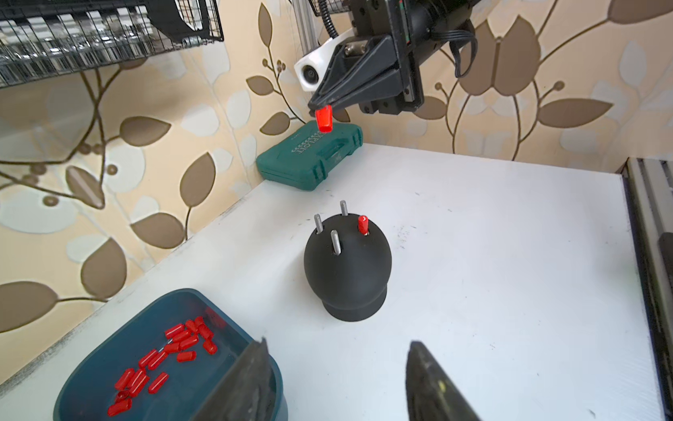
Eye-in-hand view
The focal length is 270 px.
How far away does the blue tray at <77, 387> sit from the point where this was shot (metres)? ~0.306 m
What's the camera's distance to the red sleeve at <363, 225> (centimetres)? ~32.2 cm
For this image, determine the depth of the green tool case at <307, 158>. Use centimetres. ~63.5 cm
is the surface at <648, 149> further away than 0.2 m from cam Yes
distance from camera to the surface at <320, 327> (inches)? ~14.5 in
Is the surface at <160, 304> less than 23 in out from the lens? Yes
